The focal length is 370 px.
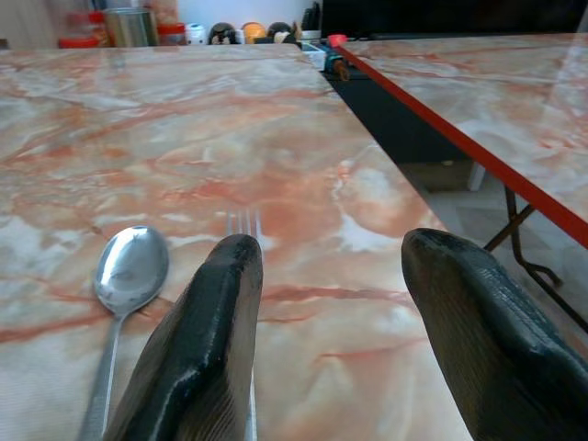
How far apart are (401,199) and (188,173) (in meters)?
0.186

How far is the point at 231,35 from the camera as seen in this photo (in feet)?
4.437

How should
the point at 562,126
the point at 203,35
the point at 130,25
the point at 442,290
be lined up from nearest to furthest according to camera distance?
the point at 442,290, the point at 562,126, the point at 130,25, the point at 203,35

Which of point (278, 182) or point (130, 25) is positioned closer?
point (278, 182)

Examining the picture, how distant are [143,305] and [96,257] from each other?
0.060 metres

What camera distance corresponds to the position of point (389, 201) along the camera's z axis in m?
0.298

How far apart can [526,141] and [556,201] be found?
0.389ft

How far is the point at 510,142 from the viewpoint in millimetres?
391

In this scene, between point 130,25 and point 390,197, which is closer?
point 390,197

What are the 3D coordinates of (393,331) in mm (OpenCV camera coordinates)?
(53, 60, 197)

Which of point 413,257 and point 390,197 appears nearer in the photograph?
point 413,257

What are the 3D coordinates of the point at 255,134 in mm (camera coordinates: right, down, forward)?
(-42, -90, 406)

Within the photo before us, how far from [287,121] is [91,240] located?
0.259 metres

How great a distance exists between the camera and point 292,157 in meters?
0.361

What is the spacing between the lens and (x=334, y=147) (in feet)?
1.251

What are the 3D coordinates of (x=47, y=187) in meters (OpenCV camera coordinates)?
(-0.208, -0.025, 0.312)

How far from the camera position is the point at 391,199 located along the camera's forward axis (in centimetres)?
30.0

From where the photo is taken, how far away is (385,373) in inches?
6.99

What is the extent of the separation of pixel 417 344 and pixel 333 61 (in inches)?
44.96

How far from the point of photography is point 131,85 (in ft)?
1.820

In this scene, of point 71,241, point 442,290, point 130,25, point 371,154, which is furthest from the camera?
point 130,25

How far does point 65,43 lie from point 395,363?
1.272m

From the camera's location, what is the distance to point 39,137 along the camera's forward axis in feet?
1.304
